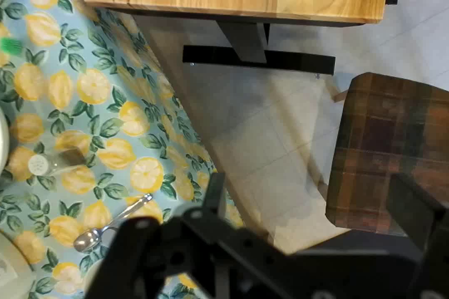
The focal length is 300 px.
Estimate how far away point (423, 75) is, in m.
1.291
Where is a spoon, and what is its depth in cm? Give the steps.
Pixel: (90, 238)
Edge pixels: (75, 248), (152, 197)
Size in pixels = sqrt((152 - 75)^2 + (248 - 197)^2) = 92 px
Physical size ≈ 21.4 cm
Depth = focal length * physical size / size in pixels = 300 * 21.4 / 92 = 69.8 cm
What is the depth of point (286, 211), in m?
1.408
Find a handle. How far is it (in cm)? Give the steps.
Pixel: (147, 197)
Edge pixels: (101, 231), (151, 194)
Size in pixels = sqrt((151 - 101)^2 + (231 - 194)^2) = 62 px
Physical size ≈ 14.1 cm
Depth = focal length * physical size / size in pixels = 300 * 14.1 / 62 = 68.2 cm
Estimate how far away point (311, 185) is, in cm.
138.1
